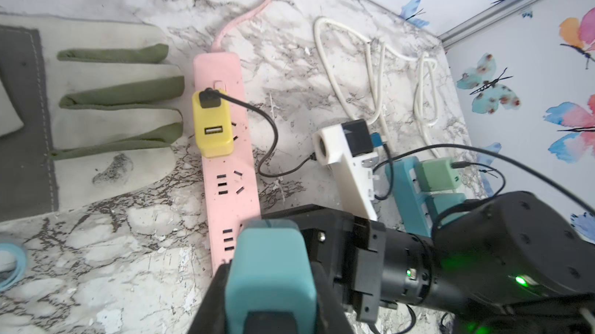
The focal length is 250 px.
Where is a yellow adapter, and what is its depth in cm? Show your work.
Position in the image: (212, 107)
Edges: (210, 93), (215, 156)
Apparent span = √((215 − 210)² + (156 − 93)²) = 63 px
Real span ≈ 4.4 cm
Depth = focal length × real span / apparent span = 250 × 4.4 / 63 = 17.5 cm
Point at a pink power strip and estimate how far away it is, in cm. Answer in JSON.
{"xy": [229, 171], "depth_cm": 20.9}
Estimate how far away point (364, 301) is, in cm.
17.3
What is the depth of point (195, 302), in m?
0.203
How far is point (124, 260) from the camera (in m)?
0.184
